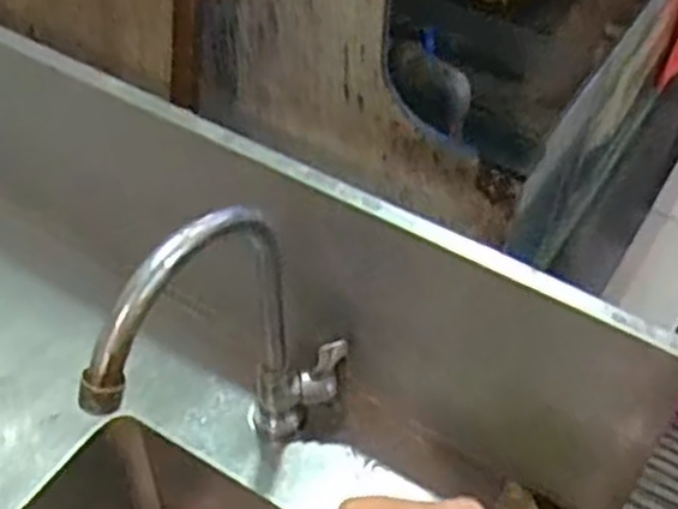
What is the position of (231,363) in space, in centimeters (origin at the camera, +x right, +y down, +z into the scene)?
(-9.0, 9.1, 76.2)

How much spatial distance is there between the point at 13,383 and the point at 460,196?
1.959ft

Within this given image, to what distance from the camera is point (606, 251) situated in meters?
1.554

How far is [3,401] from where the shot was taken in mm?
751

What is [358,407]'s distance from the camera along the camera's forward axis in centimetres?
73.3

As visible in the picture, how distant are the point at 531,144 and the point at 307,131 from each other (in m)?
0.393

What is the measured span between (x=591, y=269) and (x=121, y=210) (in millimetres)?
912

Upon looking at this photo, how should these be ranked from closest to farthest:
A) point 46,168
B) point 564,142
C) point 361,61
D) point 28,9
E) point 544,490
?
point 544,490
point 46,168
point 361,61
point 28,9
point 564,142

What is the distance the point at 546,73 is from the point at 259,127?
44.8cm

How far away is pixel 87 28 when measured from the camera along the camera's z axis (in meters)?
1.195

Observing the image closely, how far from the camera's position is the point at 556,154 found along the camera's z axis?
141.1cm

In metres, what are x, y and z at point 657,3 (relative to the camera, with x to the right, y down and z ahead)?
(0.502, -0.397, 1.439)

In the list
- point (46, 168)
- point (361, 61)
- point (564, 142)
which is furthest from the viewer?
point (564, 142)

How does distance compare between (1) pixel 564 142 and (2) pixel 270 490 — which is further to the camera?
(1) pixel 564 142

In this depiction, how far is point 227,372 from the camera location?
761 mm

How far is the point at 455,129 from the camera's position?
1.201 m

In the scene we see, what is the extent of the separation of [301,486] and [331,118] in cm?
60.0

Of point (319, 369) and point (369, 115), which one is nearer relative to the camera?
point (319, 369)

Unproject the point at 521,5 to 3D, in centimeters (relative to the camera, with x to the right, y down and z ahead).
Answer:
(32.4, -44.2, 161.8)

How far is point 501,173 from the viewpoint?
3.643 ft

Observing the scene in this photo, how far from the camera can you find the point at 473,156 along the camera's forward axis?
1115 millimetres

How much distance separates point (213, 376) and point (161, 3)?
1.717 ft

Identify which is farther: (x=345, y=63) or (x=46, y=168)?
(x=345, y=63)
